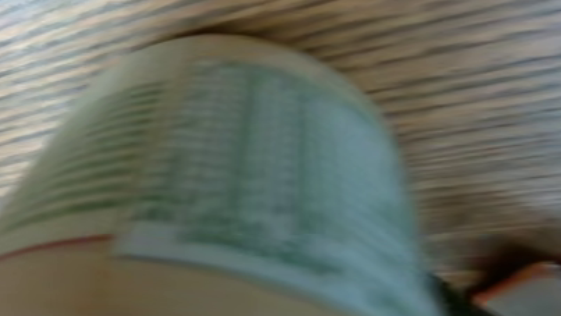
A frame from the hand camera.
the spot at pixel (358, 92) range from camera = 8.6 cm
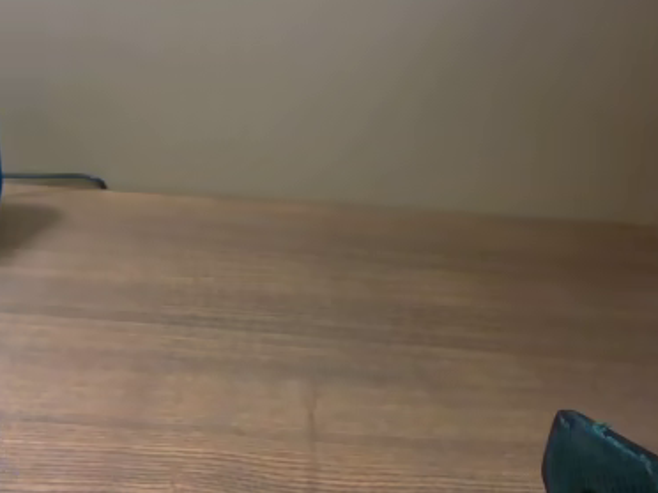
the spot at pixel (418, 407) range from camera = 38.2 cm
